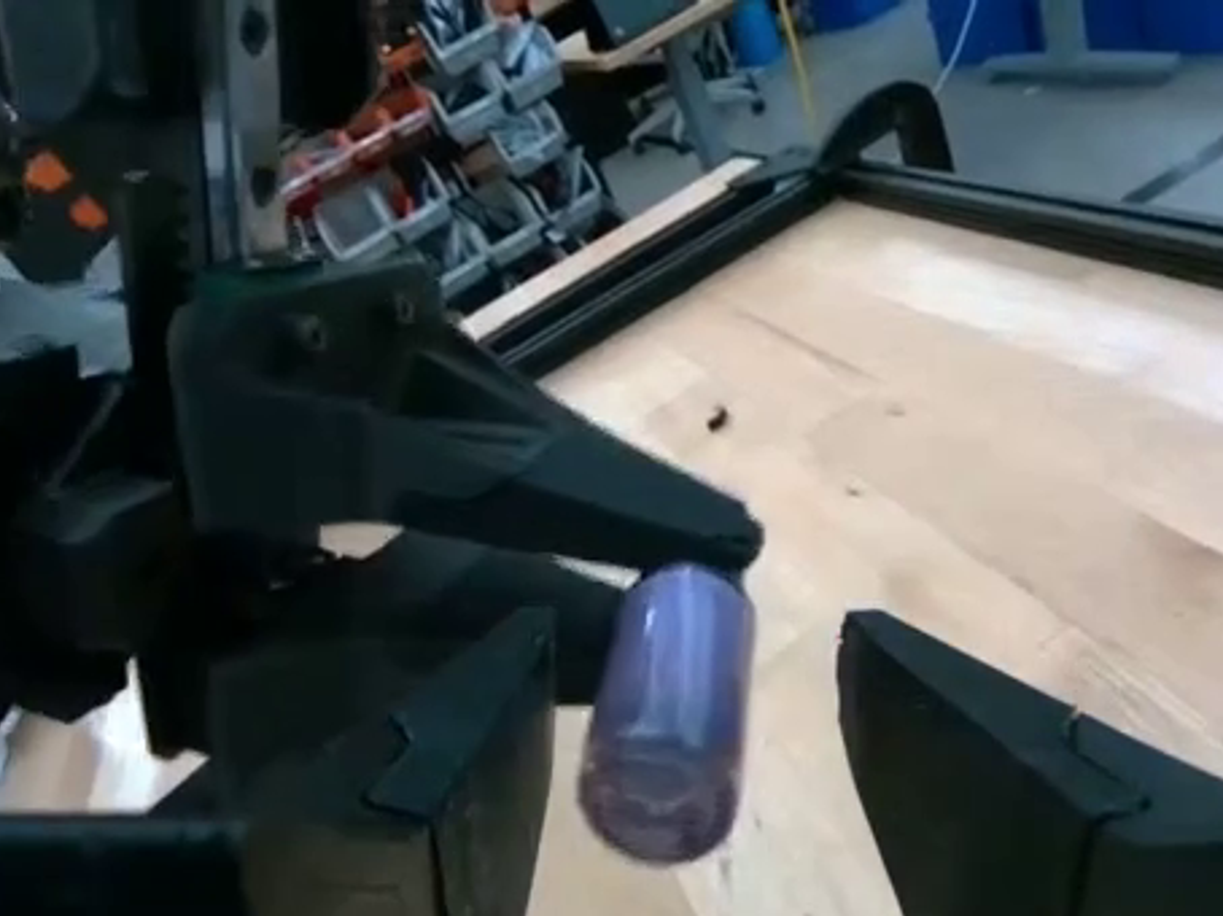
The physical length of the purple bottle at (x=661, y=771) comes to roughly 3.6cm.
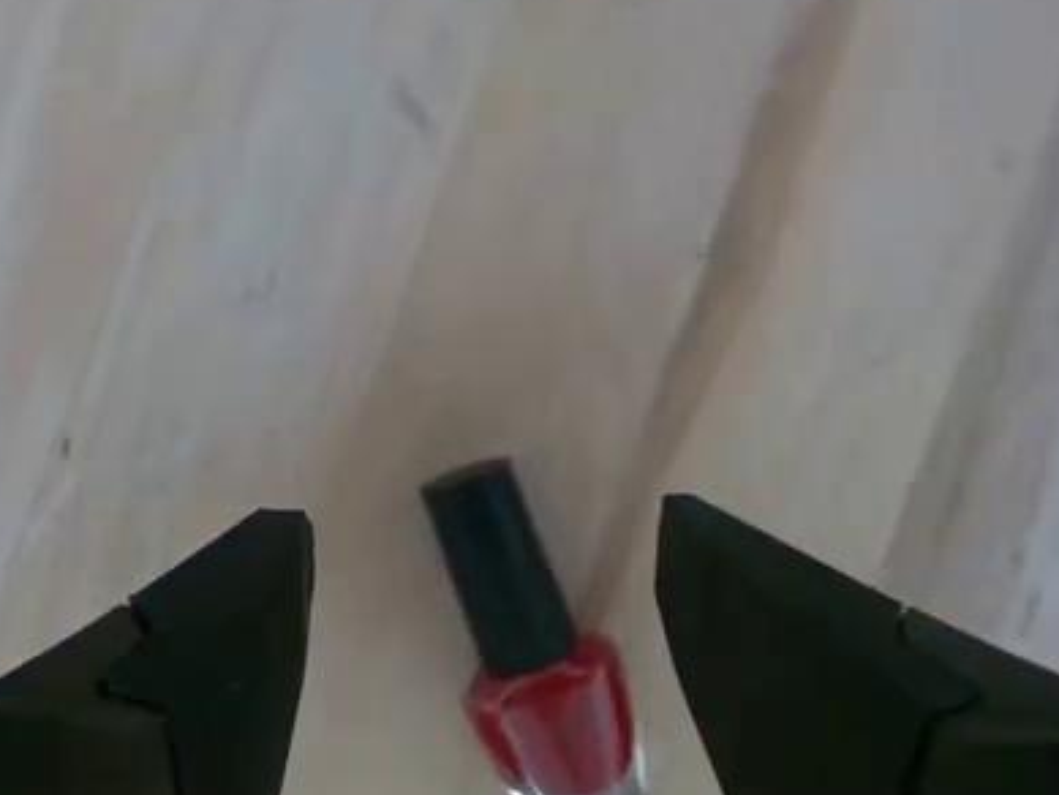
The physical length of the dark bottle cap at (x=491, y=548) comes to roughly 3.4cm.
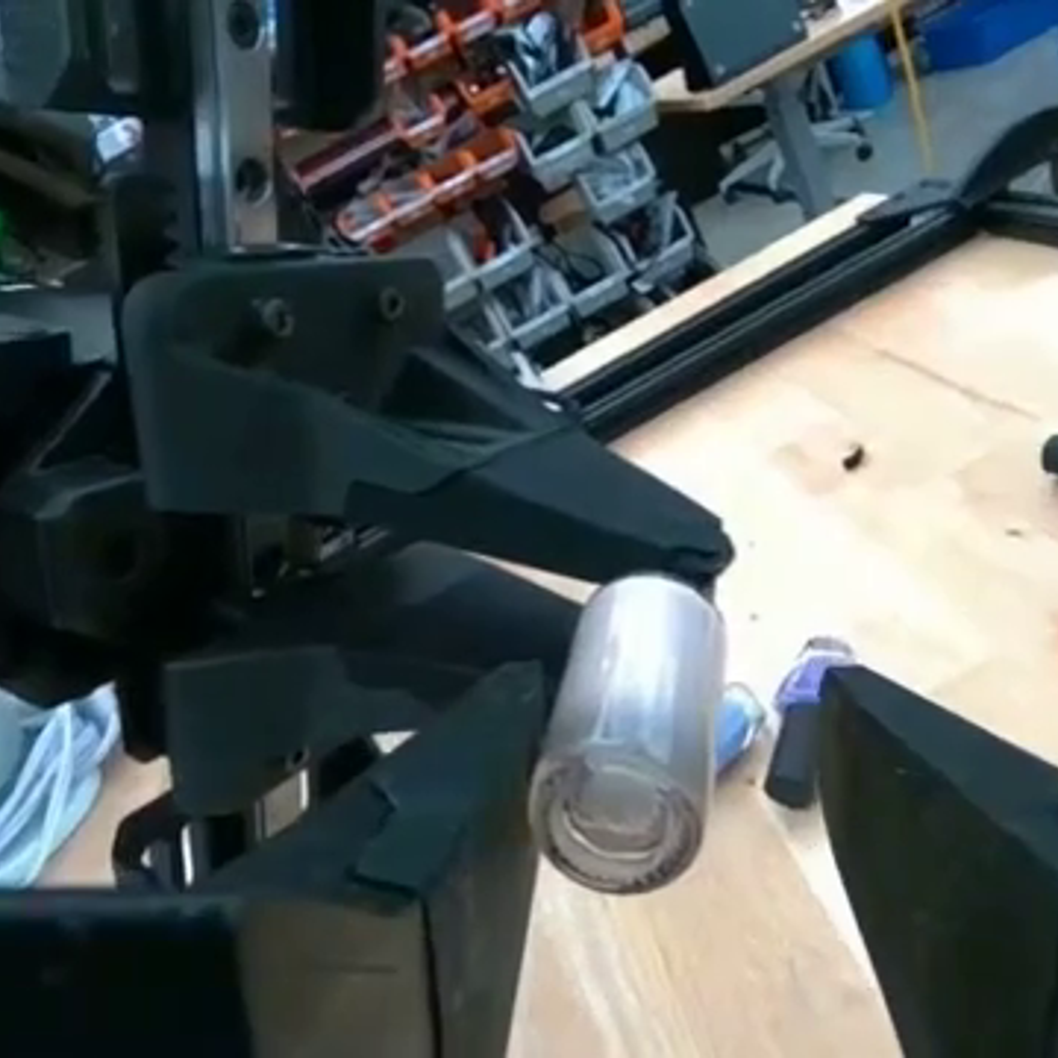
The physical length of the bottle at (x=627, y=753) comes to roughly 3.7cm.
